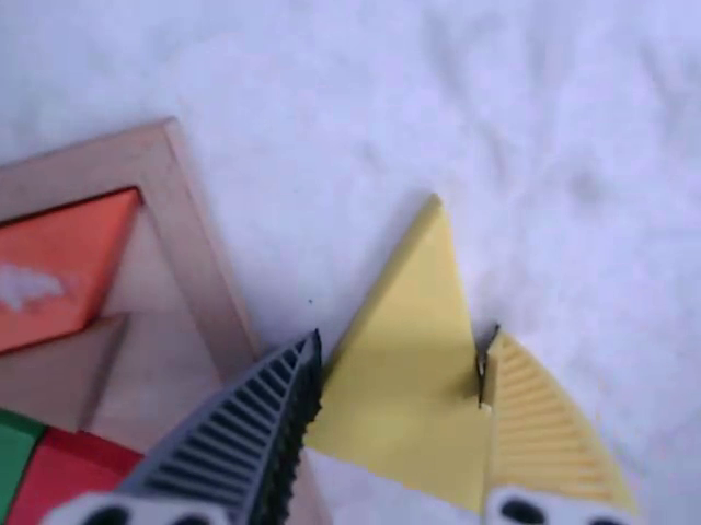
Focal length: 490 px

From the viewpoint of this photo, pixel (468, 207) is 11.4 centimeters away.
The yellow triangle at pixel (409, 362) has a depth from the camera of 12.1 centimeters.
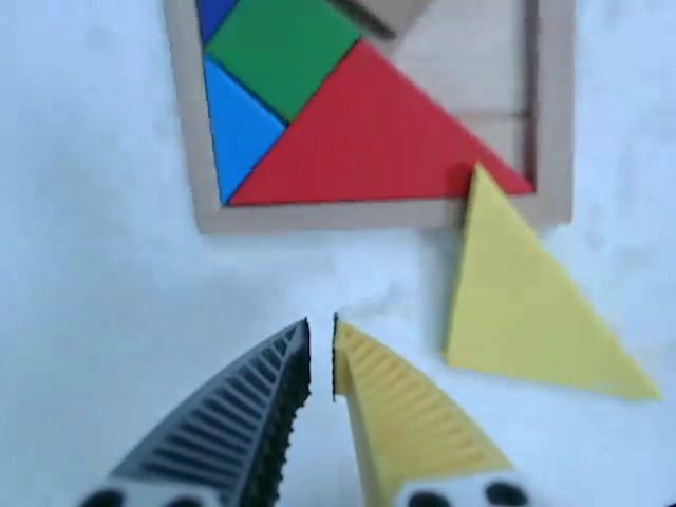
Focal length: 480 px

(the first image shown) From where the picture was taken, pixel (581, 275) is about 11.9 centimeters away.
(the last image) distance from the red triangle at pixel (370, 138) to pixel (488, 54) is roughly 4.3 centimeters
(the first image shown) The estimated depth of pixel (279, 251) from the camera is 11.9 centimeters.
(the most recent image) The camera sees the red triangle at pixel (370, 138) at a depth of 15.7 centimeters.
